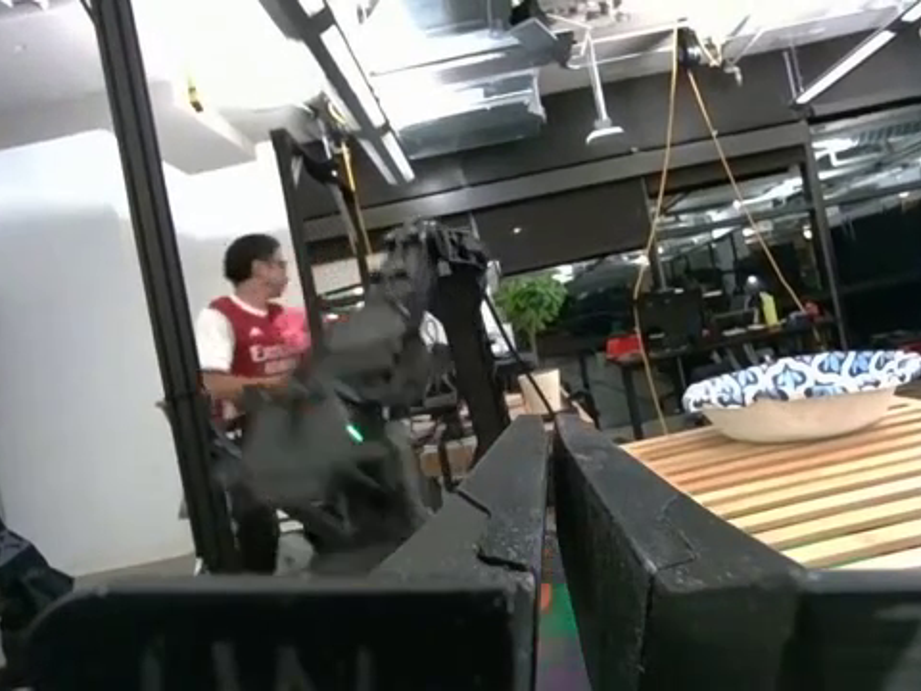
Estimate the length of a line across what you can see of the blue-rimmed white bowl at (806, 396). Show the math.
True size: about 14.0 cm
Edges: (697, 410), (897, 386)
Apparent size = sqrt((897 - 697)^2 + (410 - 386)^2) = 201 px
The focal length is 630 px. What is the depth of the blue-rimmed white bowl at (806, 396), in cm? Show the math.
Distance from the camera = focal length * true size / apparent size = 630 * 14.0 / 201 = 43.9 cm
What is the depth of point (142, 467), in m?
3.737
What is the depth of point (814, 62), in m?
4.794
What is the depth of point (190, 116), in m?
3.454
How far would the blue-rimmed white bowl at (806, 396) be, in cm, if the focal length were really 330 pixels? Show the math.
Distance from the camera = focal length * true size / apparent size = 330 * 14.0 / 201 = 23.0 cm
